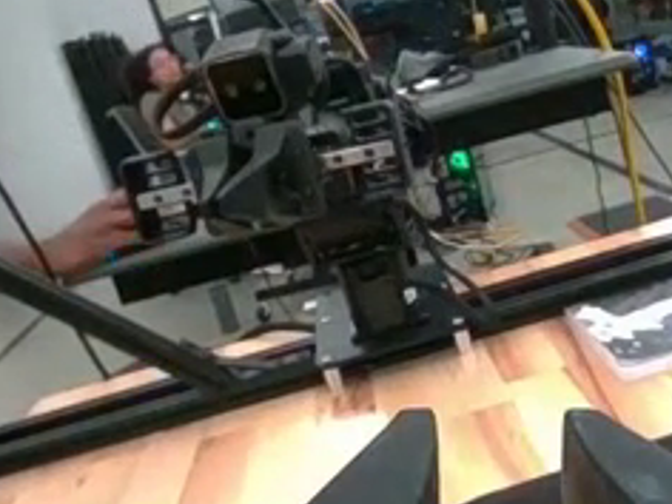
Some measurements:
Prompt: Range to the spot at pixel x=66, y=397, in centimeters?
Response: ~88.1cm.

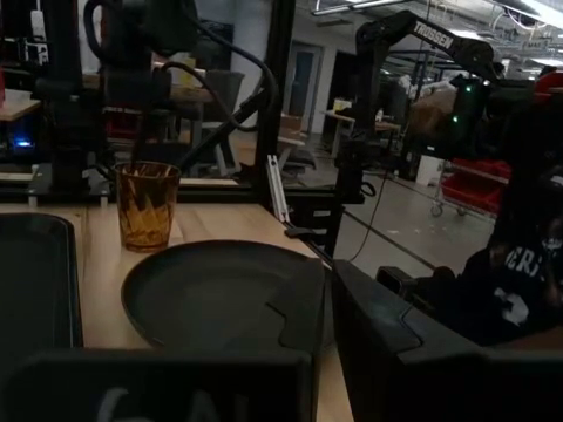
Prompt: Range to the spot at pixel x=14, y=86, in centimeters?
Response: ~287.9cm.

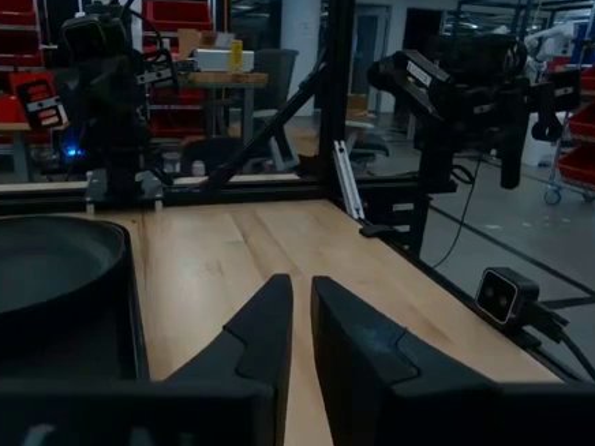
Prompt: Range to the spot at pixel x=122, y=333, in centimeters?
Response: ~39.9cm.

